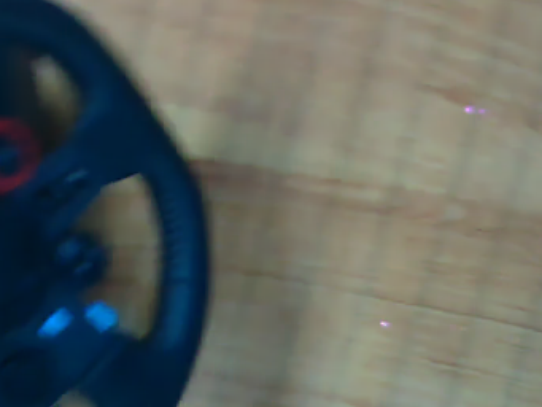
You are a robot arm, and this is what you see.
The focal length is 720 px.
Between the surface at (396,355) and the surface at (72,169), the object deeper in the scene is the surface at (396,355).
The camera depth at the surface at (418,377) is 52.2 centimetres.
From the viewpoint of this photo, the surface at (464,8) is 52.2 centimetres away.
In this image, the depth of the surface at (406,207) is roughly 52.0 centimetres.
